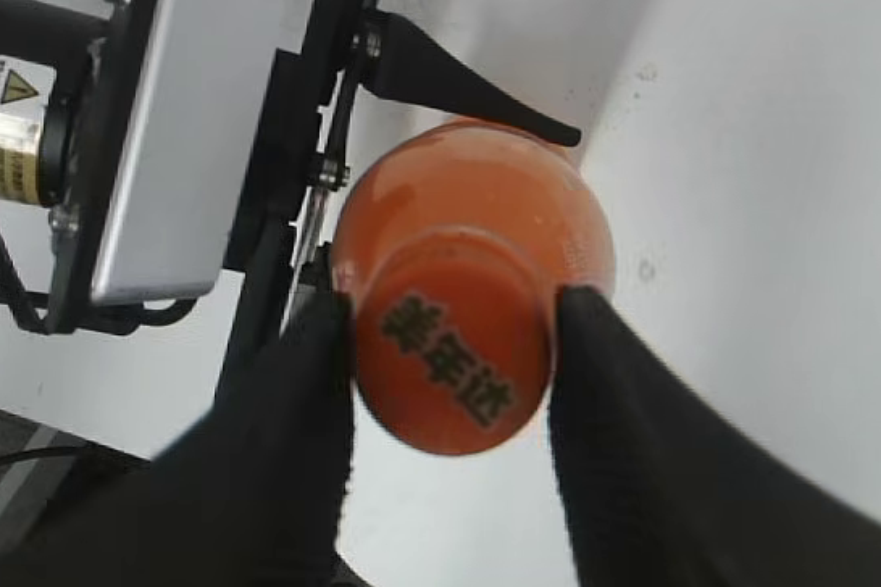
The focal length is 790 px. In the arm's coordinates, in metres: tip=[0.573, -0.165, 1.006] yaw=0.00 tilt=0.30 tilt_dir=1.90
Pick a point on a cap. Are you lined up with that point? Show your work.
Cap: pixel (452, 370)
Spot straight below the gripper: (456, 352)
Error right in the picture ≈ 0.000 m
Error up in the picture ≈ 0.001 m
Picture right, in the arm's axes = (cos(yaw), sin(yaw)) = (cos(0.00), sin(0.00)) = (1.000, 0.000)
Picture up, in the arm's axes = (-sin(yaw), cos(yaw)) = (0.000, 1.000)
Move = error right × picture right + error up × picture up = 0.000 × (1.000, 0.000) + 0.001 × (0.000, 1.000) = (0.000, 0.001) m
Goal = tip + move = (0.573, -0.165) + (0.000, 0.001) = (0.573, -0.164) m
Length of the move = √(0.000² + 0.001²) = 0.001 m
Lined up (within 0.02 m)? 0.001 < 0.02, so yes
